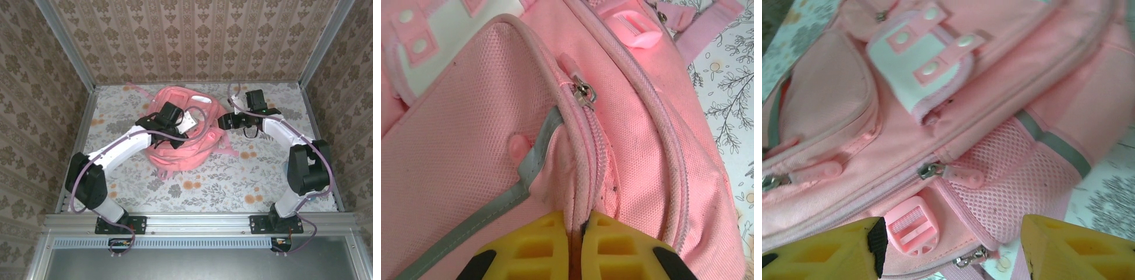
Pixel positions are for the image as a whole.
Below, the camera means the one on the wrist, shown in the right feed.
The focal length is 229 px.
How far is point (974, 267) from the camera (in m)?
0.211
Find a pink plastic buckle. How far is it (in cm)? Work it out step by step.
Pixel: (912, 230)
Edges: (897, 204), (926, 252)
Size in pixels = √((926 - 897)² + (252 - 204)²) = 56 px
Actual size ≈ 4.1 cm
Distance from the camera = focal length · actual size / size in pixels = 229 · 4.1 / 56 = 16.8 cm
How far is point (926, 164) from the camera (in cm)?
15.1
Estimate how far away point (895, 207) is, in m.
0.157
